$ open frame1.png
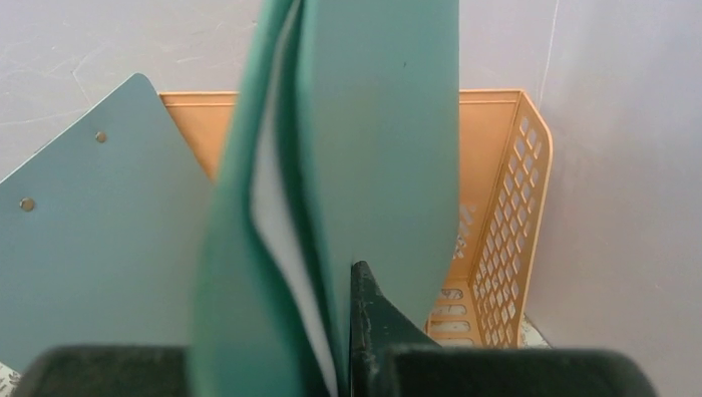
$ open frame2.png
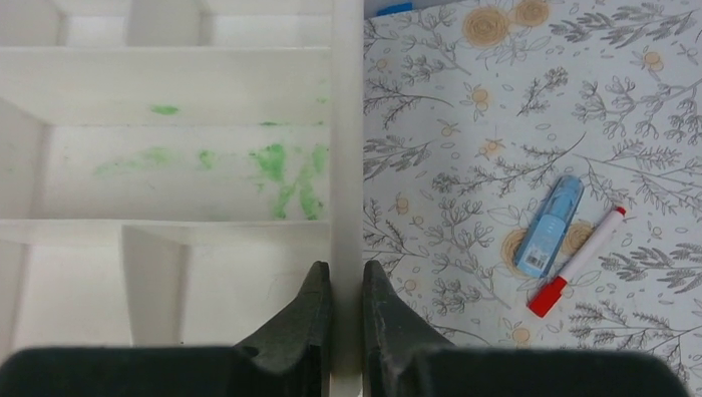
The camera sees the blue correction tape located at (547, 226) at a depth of 33.5 centimetres.
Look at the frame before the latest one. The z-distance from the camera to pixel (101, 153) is 30.5 centimetres.
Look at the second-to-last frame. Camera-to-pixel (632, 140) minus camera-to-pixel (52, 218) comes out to 7.2 centimetres.
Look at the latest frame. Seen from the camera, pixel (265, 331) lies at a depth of 8.5 centimetres.
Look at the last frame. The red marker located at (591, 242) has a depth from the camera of 33.1 centimetres.
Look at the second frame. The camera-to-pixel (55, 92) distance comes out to 16.5 centimetres.
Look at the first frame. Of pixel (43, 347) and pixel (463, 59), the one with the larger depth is pixel (463, 59).
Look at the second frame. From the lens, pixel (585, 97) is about 36.2 centimetres away.
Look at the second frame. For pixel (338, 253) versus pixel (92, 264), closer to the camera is pixel (338, 253).
